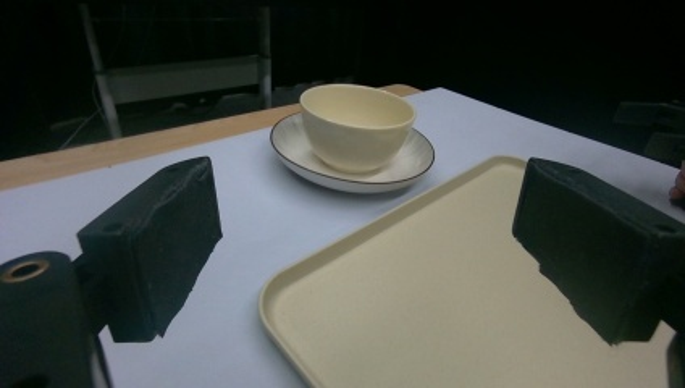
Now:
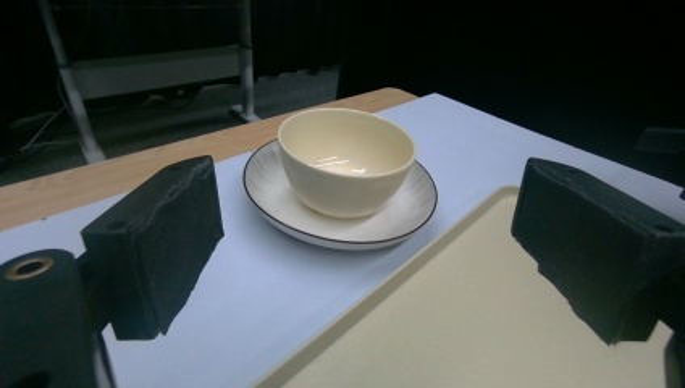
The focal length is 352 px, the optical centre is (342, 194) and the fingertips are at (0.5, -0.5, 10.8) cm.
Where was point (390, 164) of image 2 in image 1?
[393, 121]
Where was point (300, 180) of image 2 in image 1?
[318, 136]
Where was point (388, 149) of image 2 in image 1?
[391, 113]
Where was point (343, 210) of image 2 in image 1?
[353, 164]
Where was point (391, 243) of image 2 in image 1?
[393, 187]
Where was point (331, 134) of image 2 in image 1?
[345, 102]
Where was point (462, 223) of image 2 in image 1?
[457, 178]
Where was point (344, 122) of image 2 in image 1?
[356, 93]
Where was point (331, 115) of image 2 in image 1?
[345, 89]
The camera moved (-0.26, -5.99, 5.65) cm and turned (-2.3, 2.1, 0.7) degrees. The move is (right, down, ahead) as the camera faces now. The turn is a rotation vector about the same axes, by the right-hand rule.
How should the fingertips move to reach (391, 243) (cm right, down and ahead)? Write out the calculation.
Same point in image 1: (393, 187)
Lens distortion: small
Corrected for the turn = (393, 187) rotated by (2.3, -2.1, -0.7) degrees = (380, 172)
Shift in y = 172 - 243 = -71 px
Pixels from centre = 172 - 194 = -22 px
Depth = (focal length * move down - pixels from centre * move ahead) / shift = (352 * (-5.99) - (-22) * 5.65) / (-71) = (-2108.48 - (-124.3)) / (-71) = -1984.18 / (-71) = 27.9 cm
Right of the camera = (x - centre x) * depth / focal length = (391 - 342) * 27.9 / 352 = 3.9 cm
Down from the camera = (y - centre y) * depth / focal length = (243 - 194) * 27.9 / 352 = 3.9 cm
From the fingertips = (right, down, depth) - fingertips = (3.9, 3.9, 27.9) - (0.5, -0.5, 10.8) = (3.4, 4.4, 17.1) cm
Between the fingers? no
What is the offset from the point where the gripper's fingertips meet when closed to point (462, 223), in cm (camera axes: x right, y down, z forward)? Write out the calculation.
Same point in image 1: (457, 178)
Lens distortion: small
Corrected for the turn = (457, 178) rotated by (2.3, -2.1, -0.7) degrees = (443, 163)
Shift in y = 163 - 223 = -60 px
Pixels from centre = 163 - 194 = -31 px
Depth = (focal length * move down - pixels from centre * move ahead) / shift = (352 * (-5.99) - (-31) * 5.65) / (-60) = (-2108.48 - (-175.15)) / (-60) = -1933.33 / (-60) = 32.2 cm
Right of the camera = (x - centre x) * depth / focal length = (462 - 342) * 32.2 / 352 = 11.0 cm
Down from the camera = (y - centre y) * depth / focal length = (223 - 194) * 32.2 / 352 = 2.7 cm
From the fingertips = (right, down, depth) - fingertips = (11.0, 2.7, 32.2) - (0.5, -0.5, 10.8) = (10.5, 3.2, 21.4) cm
Between the fingers? no
